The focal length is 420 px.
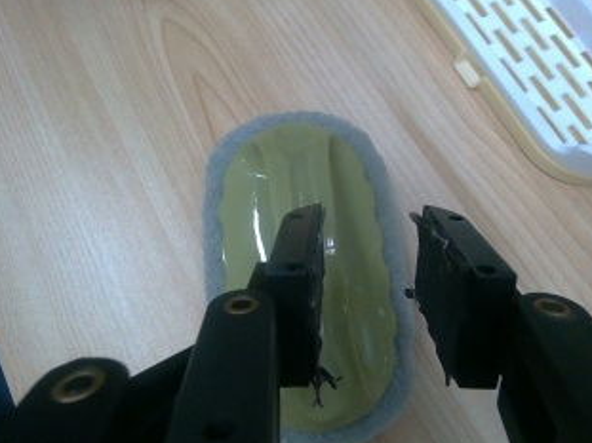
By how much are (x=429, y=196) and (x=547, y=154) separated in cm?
5.9

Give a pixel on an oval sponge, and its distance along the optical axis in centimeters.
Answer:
[296, 181], 14.9 centimeters

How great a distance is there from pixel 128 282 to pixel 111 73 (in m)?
0.11

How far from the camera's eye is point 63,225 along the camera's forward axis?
191 millimetres

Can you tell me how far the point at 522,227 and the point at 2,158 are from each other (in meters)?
0.24

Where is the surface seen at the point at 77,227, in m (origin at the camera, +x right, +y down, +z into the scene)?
(-0.096, 0.003, 0.190)

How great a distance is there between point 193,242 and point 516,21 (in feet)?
0.65

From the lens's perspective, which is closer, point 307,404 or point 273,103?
point 307,404

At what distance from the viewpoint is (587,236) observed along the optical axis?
18.7 cm

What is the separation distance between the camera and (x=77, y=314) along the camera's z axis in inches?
7.07

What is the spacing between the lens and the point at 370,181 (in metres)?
0.17

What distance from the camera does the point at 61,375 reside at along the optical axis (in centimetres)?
6.0

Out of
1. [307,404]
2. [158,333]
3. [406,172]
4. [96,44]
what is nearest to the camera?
[307,404]

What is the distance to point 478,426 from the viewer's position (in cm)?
16.5

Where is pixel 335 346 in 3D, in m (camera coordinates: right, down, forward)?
(0.014, 0.043, 0.141)

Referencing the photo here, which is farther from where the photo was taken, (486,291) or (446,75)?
(446,75)

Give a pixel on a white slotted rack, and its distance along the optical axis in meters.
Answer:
(585, 153), 0.172 meters

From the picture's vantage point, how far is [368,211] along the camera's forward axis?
0.526ft

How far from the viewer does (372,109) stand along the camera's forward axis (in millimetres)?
207
